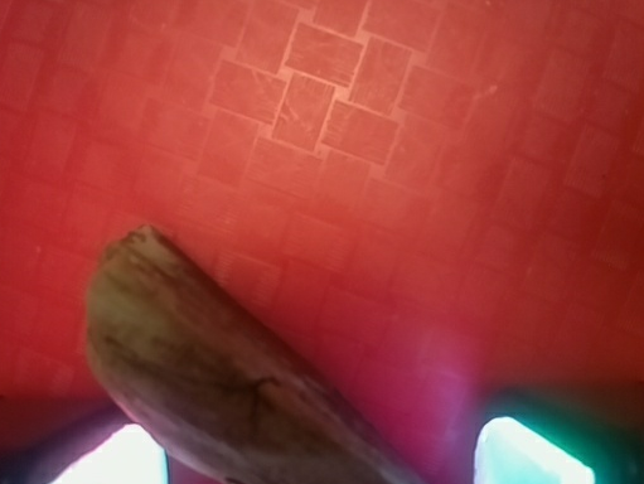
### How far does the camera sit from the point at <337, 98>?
It's 2.6in away.

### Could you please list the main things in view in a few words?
Brownish elongated object, red woven-patterned surface, two glowing gripper fingertips

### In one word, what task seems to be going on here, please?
Grasping

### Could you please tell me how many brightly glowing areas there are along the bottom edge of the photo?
Two glowing areas

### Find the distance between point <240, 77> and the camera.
2.5in or so.

